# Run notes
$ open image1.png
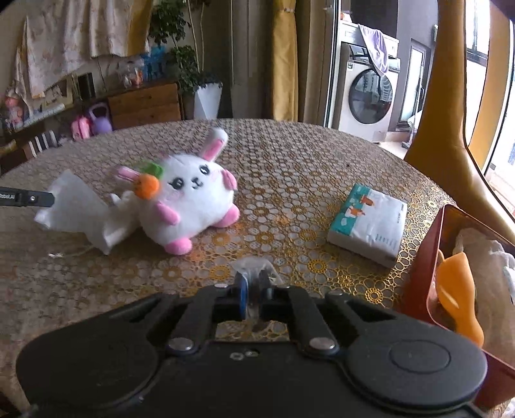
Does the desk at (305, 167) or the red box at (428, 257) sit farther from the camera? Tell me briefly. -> The desk is further away.
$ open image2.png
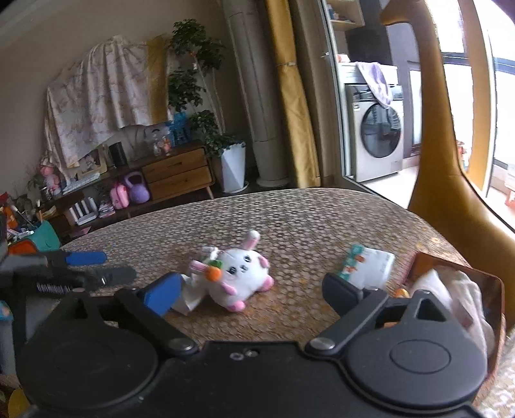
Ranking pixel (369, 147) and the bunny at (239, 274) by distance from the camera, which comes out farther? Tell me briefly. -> Pixel (369, 147) is farther.
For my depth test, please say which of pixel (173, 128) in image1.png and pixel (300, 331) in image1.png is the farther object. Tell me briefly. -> Farther: pixel (173, 128) in image1.png
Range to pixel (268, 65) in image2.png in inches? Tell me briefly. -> Pixel (268, 65) in image2.png sits about 58.0 inches away.
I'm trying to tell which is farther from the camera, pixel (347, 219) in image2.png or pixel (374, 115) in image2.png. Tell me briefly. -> Pixel (374, 115) in image2.png is the more distant one.
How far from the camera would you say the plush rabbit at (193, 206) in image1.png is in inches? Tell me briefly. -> About 8.6 inches.
